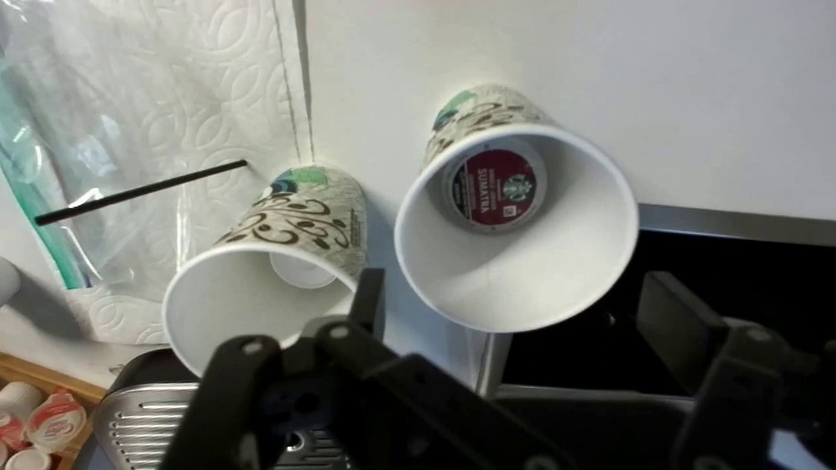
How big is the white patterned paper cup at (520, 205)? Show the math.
True span ≈ 8.5 cm
Edges: (444, 314), (571, 134)
Span in pixels = √((571 - 444)² + (314 - 134)²) = 220 px
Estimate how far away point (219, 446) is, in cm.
8.0
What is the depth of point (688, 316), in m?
0.131
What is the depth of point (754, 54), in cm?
25.2
